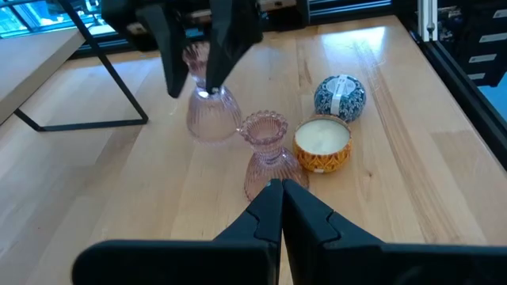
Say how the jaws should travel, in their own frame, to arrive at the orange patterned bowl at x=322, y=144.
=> 58 millimeters to the right, then 34 millimeters down, then 152 millimeters forward
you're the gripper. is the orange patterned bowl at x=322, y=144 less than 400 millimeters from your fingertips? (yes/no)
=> yes
